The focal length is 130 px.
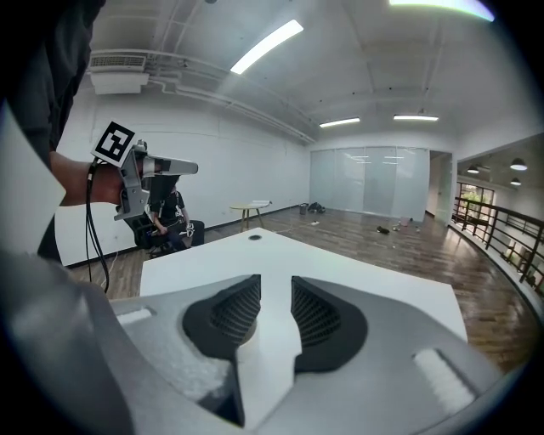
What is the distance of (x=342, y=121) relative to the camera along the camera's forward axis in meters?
2.761

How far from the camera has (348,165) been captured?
3816mm

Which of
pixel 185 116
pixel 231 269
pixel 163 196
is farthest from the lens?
pixel 185 116

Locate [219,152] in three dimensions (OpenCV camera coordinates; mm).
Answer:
(-1212, -1376, 2426)

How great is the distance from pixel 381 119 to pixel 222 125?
450.4cm

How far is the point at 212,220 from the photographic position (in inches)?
102.05

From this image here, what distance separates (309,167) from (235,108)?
3.459 metres

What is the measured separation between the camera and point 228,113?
91.44 inches

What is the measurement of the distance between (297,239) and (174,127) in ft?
9.850

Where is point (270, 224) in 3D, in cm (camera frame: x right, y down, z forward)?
(-14.7, 16.5, 295.7)

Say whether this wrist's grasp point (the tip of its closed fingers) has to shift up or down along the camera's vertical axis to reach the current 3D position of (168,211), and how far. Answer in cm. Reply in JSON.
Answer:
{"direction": "up", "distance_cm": 12.3}

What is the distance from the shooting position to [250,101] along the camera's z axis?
248.4 cm

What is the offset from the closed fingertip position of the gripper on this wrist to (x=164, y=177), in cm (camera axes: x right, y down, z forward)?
(-18.7, -12.1, 7.0)

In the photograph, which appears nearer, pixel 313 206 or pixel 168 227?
pixel 168 227

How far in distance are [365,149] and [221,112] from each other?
4.149 metres

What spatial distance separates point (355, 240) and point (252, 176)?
2714mm

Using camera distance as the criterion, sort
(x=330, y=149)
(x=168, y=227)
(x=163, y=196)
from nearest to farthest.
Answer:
(x=163, y=196)
(x=168, y=227)
(x=330, y=149)

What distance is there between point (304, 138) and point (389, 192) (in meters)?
3.237

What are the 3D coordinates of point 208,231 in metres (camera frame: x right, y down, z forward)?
(-1.450, 0.296, 2.539)

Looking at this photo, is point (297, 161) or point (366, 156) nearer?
point (366, 156)

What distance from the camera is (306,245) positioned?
0.494 meters

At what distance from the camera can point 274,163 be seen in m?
3.646

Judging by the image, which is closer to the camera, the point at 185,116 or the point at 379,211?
the point at 185,116

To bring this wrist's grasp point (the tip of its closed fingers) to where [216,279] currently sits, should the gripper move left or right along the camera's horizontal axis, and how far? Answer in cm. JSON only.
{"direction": "left", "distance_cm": 15.7}

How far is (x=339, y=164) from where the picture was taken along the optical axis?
158.09 inches

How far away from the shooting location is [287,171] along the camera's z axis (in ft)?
13.445

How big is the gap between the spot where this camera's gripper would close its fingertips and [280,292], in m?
0.214
